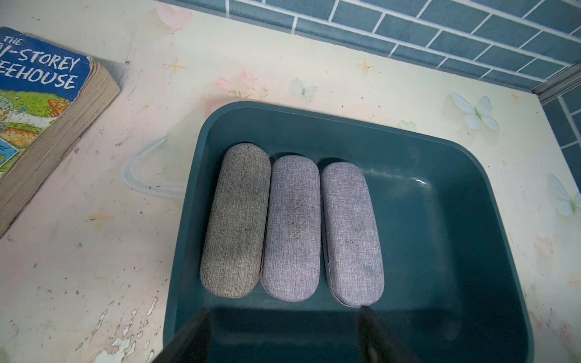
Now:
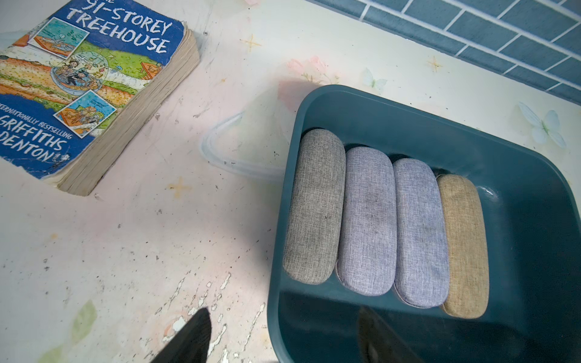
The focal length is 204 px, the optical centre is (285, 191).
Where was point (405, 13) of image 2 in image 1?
[332, 21]
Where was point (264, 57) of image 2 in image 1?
[190, 78]
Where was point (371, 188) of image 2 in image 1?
[294, 195]
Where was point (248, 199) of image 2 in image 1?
[174, 220]
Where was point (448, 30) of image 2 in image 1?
[375, 32]
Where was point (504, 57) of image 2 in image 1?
[434, 51]
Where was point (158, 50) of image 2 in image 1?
[66, 86]
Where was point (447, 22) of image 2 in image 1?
[372, 26]
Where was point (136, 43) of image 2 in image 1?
[43, 81]
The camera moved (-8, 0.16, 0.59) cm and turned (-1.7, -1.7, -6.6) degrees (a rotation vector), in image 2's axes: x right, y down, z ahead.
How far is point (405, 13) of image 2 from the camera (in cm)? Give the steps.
In image 1: (332, 21)
Lens distortion: small, but non-square pixels can throw off triangulation
Depth by eye ≈ 36.3 cm
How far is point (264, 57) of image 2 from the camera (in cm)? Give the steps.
In image 1: (190, 78)
Lens distortion: small, but non-square pixels can throw off triangulation
Depth by eye ≈ 28.8 cm
